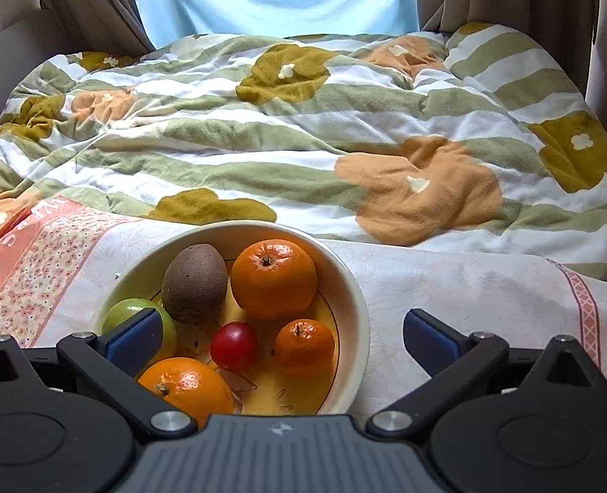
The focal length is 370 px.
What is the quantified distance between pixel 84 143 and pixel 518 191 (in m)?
1.046

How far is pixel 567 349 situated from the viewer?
74 millimetres

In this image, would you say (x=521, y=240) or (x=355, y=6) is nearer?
(x=521, y=240)

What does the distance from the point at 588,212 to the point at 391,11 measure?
3.463 ft

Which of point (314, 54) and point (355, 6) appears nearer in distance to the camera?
point (314, 54)

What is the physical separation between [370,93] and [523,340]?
612mm

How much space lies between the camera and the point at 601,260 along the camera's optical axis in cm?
40.5

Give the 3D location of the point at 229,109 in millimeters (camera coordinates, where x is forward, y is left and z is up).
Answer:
(839, 172, 323)

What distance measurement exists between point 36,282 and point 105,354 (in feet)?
1.116

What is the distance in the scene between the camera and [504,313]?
0.248 meters

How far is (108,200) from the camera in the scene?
73.0cm

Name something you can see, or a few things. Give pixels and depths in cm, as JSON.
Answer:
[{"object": "small red tomato", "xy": [235, 346], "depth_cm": 23.3}, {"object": "bowl", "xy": [355, 315], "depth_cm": 23.4}, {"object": "kiwi", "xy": [195, 282], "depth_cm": 25.7}, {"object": "small orange", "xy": [305, 346], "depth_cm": 22.1}, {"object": "big orange", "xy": [185, 390], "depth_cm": 18.9}]

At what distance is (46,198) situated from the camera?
78.2cm

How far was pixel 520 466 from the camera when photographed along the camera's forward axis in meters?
0.043

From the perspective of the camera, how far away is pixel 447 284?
274 mm

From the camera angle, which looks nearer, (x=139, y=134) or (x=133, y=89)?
(x=139, y=134)

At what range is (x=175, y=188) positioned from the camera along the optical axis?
2.355 ft

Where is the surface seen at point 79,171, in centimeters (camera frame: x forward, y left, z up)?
(84.4, 58.3, 19.0)
